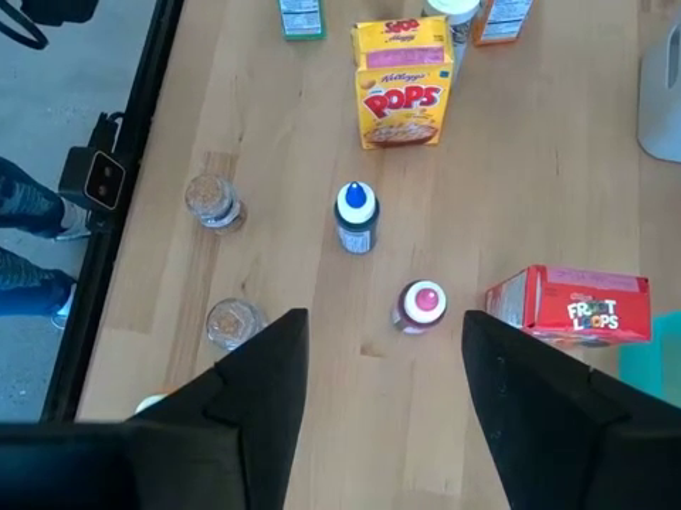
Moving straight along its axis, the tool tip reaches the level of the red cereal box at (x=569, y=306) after fifteen centimetres.
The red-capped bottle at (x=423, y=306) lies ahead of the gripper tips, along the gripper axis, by eighteen centimetres.
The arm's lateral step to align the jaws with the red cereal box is twelve centimetres to the right.
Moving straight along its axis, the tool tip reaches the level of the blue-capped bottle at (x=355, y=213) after twenty-two centimetres.
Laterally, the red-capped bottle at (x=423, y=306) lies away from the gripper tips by four centimetres to the right.
